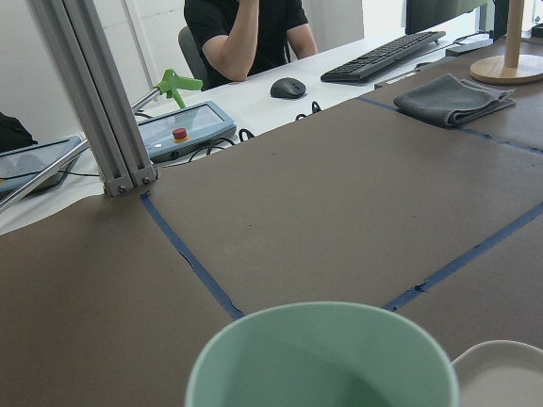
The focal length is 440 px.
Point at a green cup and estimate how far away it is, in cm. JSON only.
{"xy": [309, 366], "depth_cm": 16.8}
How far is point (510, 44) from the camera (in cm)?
72.1
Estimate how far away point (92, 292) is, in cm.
41.9
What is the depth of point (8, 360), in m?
0.360
